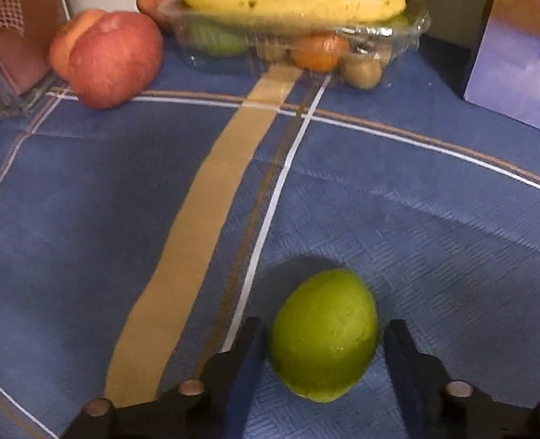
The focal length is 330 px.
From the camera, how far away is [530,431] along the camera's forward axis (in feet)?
0.155

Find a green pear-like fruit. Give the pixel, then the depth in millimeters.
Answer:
[324,335], 101 millimeters

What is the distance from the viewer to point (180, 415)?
0.067 meters

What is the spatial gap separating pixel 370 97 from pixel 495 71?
0.096 m

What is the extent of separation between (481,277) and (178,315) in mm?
142

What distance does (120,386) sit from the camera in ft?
0.394

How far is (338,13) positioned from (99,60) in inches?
6.28

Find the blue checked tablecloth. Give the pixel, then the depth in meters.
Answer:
(50, 237), 0.164 meters

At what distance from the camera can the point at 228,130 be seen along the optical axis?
0.190m

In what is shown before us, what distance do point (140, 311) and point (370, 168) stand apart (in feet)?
0.448

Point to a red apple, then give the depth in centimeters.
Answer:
(114, 58), 18.7 centimeters

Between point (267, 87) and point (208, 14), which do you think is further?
point (267, 87)

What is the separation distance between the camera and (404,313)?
0.127 meters

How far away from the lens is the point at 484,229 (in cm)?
14.3

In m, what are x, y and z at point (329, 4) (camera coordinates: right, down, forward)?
(0.031, -0.133, 0.167)

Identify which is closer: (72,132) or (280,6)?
(280,6)

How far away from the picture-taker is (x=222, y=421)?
6.9 centimetres

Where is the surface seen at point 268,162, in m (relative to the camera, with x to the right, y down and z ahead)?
(-0.001, -0.030, 0.174)

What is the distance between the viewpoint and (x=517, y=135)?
17.9 centimetres

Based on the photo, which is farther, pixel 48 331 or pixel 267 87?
pixel 267 87
